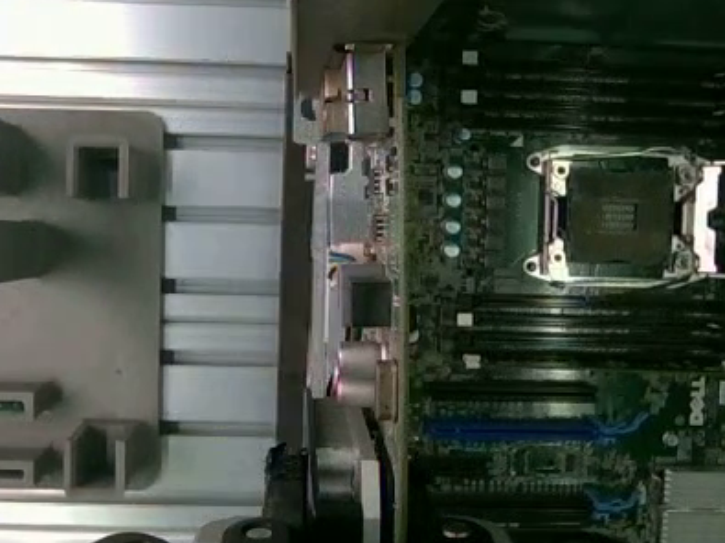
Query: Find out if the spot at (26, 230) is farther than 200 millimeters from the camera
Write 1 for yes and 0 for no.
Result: 1
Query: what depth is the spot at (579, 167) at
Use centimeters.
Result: That's 39.1 centimeters.
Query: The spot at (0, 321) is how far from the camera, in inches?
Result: Estimated at 15.0 inches.
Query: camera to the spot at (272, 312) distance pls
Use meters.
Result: It's 0.401 meters away.
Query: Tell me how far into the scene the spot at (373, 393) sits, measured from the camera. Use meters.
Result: Looks like 0.141 meters.
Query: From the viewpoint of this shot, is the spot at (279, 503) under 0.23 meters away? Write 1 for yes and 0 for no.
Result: 1
